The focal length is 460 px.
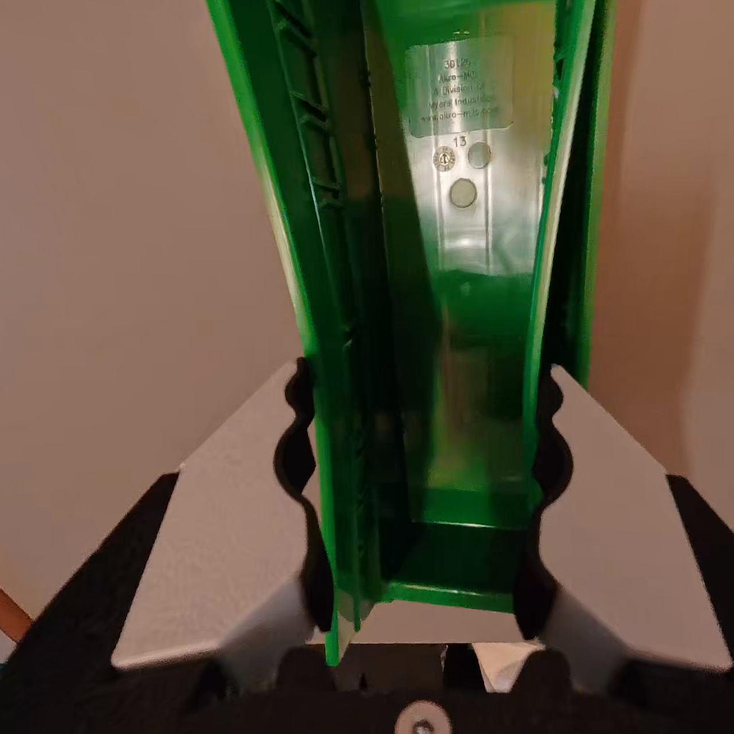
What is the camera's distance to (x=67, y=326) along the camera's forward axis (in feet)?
1.224

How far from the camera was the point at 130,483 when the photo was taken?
17.19 inches

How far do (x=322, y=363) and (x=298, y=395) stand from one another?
0.107 ft

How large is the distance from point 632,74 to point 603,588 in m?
0.240

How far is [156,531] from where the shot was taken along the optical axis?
0.081 m

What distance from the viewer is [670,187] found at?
22.4 cm

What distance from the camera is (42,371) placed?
1.314ft

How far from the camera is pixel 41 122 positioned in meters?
0.309

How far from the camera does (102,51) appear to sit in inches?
11.09

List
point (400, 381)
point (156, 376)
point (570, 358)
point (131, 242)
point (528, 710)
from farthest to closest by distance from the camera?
point (156, 376) > point (131, 242) > point (400, 381) > point (570, 358) > point (528, 710)

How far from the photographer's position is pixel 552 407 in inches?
4.39

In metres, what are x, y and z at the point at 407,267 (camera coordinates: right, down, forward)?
(0.020, -0.040, 0.204)

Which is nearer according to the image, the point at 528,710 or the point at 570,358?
the point at 528,710

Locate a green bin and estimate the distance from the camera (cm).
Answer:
[448, 232], 19.4 cm

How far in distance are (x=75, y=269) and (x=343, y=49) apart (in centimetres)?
25.7

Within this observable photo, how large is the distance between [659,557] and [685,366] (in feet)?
0.788

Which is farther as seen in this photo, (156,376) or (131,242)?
(156,376)

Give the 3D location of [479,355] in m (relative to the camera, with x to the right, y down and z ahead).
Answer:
(0.052, -0.003, 0.205)
